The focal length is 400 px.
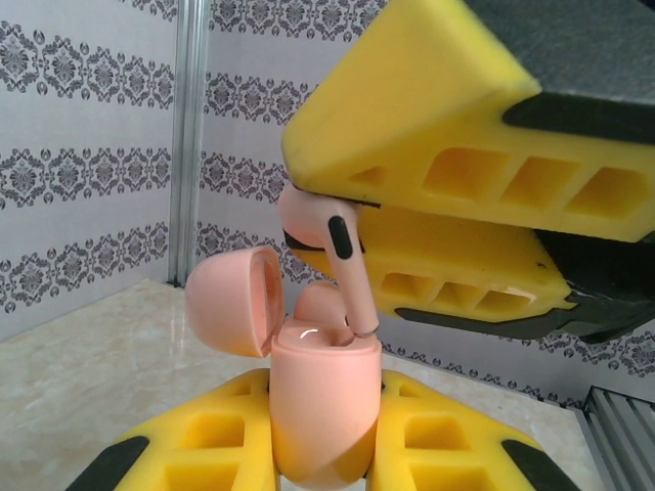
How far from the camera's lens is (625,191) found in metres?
0.063

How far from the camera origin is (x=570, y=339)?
0.589 m

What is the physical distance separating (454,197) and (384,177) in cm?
1.2

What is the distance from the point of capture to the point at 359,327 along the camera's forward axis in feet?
0.239

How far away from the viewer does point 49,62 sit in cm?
48.1

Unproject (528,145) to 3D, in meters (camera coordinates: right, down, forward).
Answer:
(0.029, -0.014, 0.056)

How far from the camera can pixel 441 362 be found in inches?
26.22

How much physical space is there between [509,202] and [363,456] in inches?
1.94

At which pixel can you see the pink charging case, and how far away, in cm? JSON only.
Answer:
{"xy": [322, 410], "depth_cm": 6.6}

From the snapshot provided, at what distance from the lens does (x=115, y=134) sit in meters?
0.594

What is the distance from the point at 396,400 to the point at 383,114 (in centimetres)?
5.3

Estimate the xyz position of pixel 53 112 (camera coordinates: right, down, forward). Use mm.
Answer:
(-335, -172, 500)

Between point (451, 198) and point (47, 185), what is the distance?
0.588 m

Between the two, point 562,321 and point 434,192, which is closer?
point 434,192

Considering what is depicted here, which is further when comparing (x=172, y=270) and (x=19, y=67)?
(x=172, y=270)

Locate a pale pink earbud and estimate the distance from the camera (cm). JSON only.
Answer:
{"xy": [345, 268], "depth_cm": 7.0}

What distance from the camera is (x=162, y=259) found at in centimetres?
75.9

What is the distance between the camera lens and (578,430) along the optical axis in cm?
49.4
